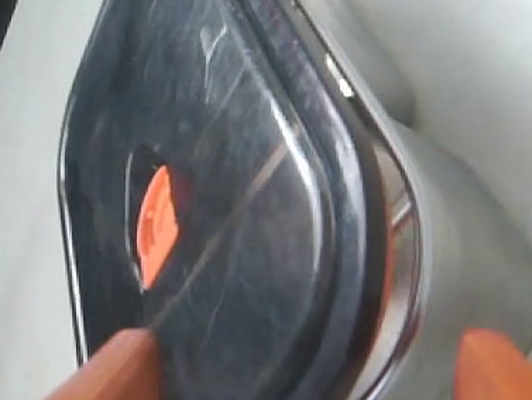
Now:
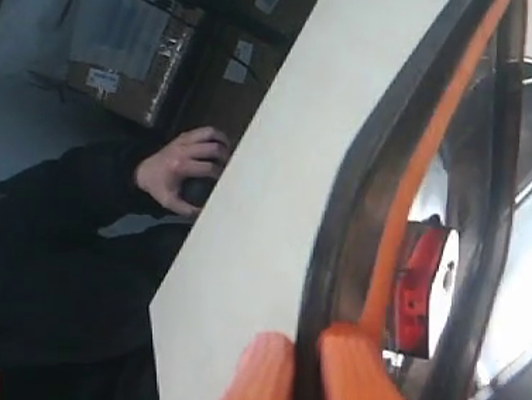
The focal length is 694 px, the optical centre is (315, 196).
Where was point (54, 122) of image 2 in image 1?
out of view
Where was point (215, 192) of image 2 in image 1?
out of view
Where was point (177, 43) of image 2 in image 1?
out of view
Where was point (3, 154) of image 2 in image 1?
out of view
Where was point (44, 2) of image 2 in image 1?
out of view
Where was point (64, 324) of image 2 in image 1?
out of view
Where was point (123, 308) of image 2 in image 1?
out of view
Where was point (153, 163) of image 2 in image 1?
out of view
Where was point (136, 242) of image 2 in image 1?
out of view
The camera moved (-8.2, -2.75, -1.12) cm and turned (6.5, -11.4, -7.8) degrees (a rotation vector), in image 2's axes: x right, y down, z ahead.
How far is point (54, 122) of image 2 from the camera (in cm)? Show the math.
In image 1: out of view, so can't triangulate
Depth by eye ≈ 206.1 cm
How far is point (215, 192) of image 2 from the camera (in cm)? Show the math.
In image 1: out of view, so can't triangulate
Depth by eye ≈ 86.3 cm
